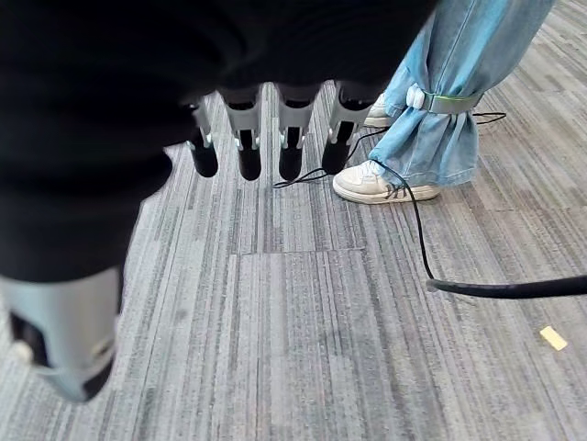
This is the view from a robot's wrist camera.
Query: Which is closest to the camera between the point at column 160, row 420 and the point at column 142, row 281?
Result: the point at column 160, row 420
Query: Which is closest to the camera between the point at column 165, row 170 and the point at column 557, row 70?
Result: the point at column 165, row 170
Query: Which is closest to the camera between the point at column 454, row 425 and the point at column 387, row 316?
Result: the point at column 454, row 425
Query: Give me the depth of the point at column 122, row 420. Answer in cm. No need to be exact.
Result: 47 cm
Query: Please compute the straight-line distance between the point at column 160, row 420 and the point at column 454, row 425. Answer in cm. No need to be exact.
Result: 46 cm
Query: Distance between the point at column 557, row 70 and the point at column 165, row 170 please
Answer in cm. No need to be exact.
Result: 166 cm
